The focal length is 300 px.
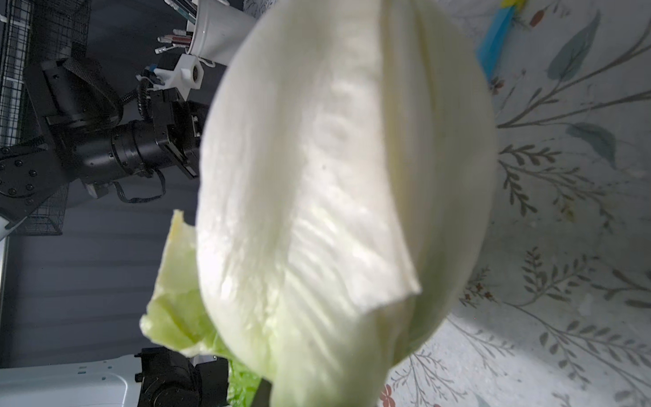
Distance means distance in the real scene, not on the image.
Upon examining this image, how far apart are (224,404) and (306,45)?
523 mm

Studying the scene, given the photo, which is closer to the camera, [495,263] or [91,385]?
[495,263]

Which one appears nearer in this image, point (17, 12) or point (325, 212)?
point (325, 212)

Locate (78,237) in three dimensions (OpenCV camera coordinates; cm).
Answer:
(-48.4, 6.2, 57.3)

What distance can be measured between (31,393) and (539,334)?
1.608ft

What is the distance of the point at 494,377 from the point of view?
0.178m

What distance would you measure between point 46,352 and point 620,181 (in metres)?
0.852

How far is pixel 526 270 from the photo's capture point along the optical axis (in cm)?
16.9

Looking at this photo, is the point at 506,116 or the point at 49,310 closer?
the point at 506,116

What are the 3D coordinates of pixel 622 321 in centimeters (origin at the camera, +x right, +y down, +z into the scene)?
(13.2, 4.9, 13.8)

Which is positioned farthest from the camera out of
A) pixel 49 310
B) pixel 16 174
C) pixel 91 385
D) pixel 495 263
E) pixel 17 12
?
pixel 49 310

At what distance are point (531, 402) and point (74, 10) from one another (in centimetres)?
80.7

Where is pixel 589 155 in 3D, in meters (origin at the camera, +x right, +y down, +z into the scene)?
(0.130, -0.022, 0.151)

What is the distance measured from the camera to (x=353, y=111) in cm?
5.3

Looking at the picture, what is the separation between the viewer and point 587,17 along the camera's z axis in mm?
156

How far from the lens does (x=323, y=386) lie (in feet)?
0.205

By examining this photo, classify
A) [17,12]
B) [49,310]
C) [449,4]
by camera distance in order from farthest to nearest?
[49,310] > [17,12] > [449,4]

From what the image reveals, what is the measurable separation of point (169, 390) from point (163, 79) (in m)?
0.380

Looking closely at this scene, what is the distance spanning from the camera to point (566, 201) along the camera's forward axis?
0.157 m

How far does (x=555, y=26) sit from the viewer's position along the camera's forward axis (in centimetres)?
16.7

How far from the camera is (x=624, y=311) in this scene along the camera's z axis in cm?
13.7

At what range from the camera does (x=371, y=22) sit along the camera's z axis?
54 millimetres

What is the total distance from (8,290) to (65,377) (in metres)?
0.314
